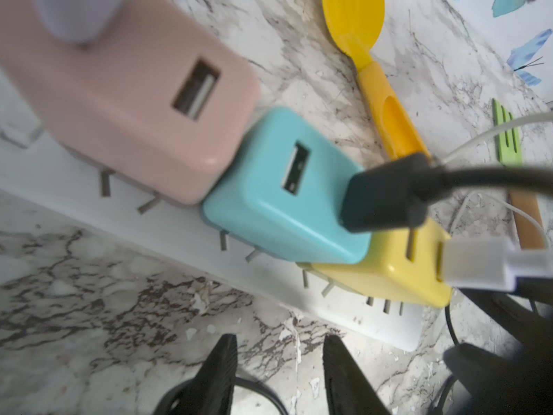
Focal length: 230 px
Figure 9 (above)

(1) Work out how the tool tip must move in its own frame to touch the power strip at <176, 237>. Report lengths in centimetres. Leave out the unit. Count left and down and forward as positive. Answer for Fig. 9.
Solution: [3.6, -4.3, 0.8]
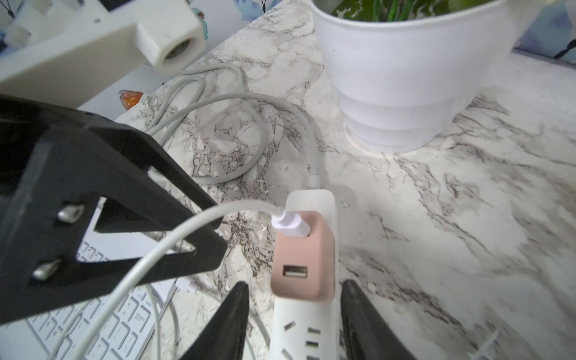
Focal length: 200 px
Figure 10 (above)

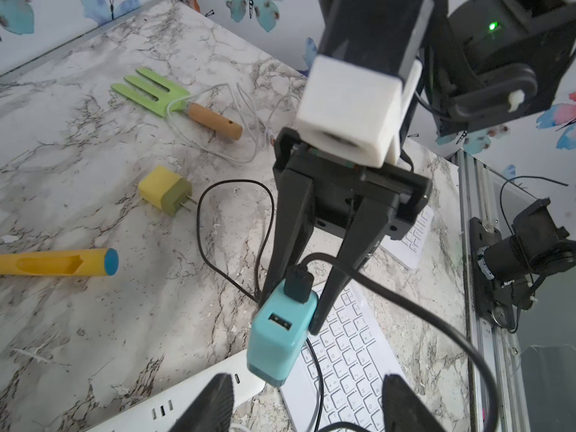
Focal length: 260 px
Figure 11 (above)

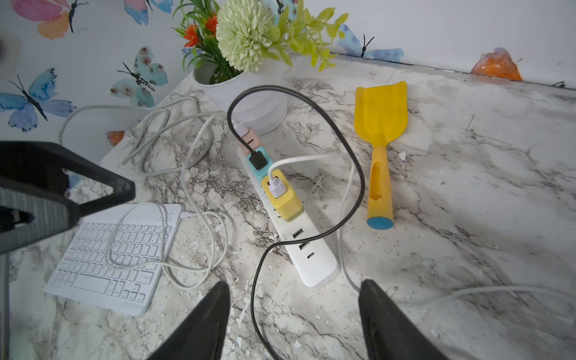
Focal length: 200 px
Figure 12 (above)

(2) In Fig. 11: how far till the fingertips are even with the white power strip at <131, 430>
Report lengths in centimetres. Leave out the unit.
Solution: 5.8
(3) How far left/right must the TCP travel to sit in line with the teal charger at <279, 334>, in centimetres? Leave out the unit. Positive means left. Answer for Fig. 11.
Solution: 1.3
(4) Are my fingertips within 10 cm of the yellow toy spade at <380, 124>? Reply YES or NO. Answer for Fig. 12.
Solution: NO.
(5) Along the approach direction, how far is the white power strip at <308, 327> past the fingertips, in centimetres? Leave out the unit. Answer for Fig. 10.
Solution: 0.9
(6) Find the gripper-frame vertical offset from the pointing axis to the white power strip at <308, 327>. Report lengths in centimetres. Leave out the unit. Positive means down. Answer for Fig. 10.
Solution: 4.2
